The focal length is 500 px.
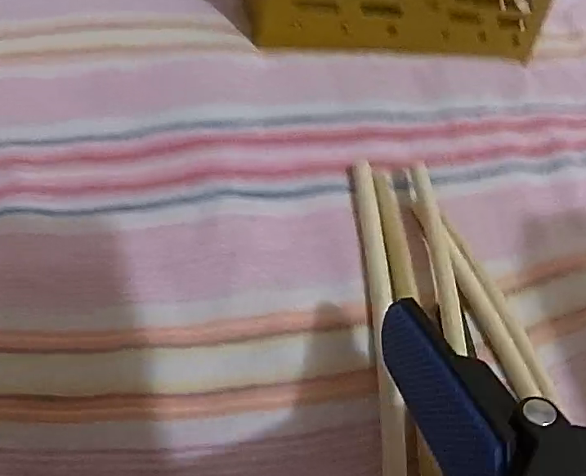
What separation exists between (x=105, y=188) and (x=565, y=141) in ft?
0.64

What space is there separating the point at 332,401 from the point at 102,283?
0.07 metres

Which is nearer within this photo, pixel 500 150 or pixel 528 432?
pixel 528 432

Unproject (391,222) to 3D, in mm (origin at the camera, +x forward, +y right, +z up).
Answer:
(164, 33, 5)

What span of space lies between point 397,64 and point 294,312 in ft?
0.42

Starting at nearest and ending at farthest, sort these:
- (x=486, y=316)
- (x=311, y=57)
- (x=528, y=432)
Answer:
(x=528, y=432)
(x=486, y=316)
(x=311, y=57)

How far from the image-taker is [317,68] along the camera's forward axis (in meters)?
0.20

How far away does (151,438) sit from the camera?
11.5 cm

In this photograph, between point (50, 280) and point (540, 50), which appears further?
point (540, 50)

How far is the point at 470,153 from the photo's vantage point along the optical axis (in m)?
0.19

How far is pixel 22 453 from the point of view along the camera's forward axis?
105 mm

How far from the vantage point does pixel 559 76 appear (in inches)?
9.26

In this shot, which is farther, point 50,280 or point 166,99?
point 166,99

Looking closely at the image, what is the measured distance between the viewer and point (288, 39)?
0.675 ft

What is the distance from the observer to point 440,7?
206mm

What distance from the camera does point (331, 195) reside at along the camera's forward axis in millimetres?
166

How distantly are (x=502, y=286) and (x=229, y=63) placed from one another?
5.24 inches

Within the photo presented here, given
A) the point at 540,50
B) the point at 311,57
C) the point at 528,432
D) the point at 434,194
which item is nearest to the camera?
the point at 528,432

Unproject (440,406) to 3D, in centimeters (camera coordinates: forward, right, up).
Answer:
(9.2, 3.0, -3.3)

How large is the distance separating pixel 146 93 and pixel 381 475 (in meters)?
0.15

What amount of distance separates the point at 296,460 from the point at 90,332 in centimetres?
6.4

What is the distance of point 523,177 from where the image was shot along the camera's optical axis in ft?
0.62

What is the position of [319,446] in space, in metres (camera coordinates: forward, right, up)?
(0.123, 0.009, -0.054)
